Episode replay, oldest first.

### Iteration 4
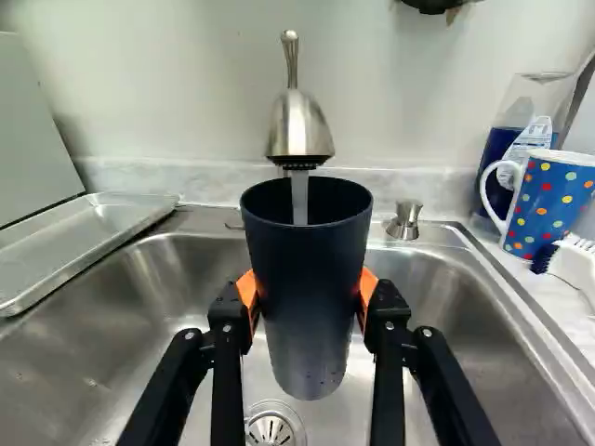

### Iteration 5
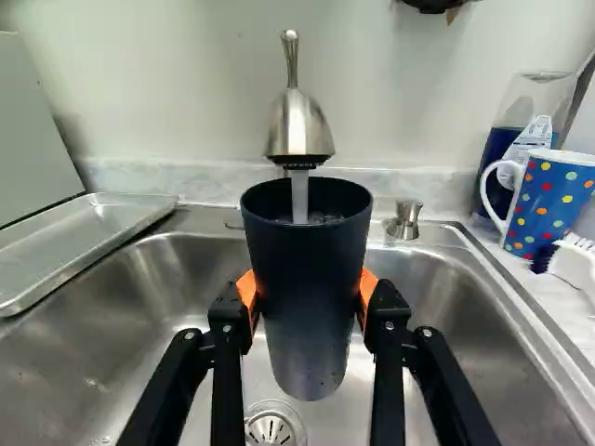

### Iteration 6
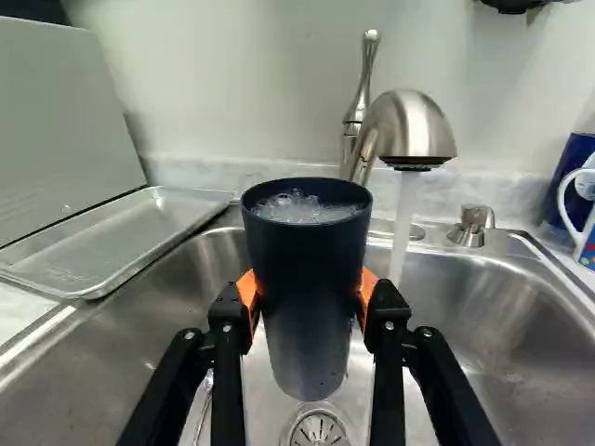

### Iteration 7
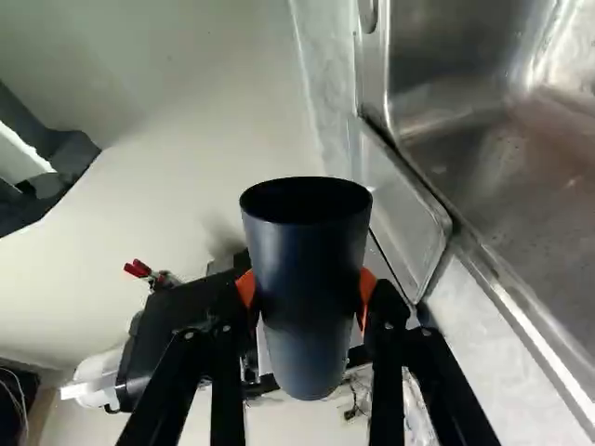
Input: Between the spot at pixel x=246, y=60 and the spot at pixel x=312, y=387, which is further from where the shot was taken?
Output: spot at pixel x=246, y=60
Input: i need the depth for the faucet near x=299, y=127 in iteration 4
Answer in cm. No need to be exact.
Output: 15
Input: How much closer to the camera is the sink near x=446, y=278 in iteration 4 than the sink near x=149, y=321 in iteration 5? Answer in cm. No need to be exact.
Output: 8
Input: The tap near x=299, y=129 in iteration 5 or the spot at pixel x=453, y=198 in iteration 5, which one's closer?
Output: tap near x=299, y=129 in iteration 5
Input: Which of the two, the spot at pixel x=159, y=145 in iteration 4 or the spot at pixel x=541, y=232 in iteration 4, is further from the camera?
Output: spot at pixel x=159, y=145 in iteration 4
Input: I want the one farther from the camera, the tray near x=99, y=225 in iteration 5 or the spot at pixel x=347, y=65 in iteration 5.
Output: tray near x=99, y=225 in iteration 5
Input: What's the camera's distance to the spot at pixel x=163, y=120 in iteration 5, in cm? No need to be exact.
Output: 46
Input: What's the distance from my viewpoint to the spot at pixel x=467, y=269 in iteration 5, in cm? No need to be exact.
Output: 31
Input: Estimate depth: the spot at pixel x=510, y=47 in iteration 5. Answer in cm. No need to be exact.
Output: 33
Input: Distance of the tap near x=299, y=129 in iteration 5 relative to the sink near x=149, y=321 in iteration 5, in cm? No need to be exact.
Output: 45
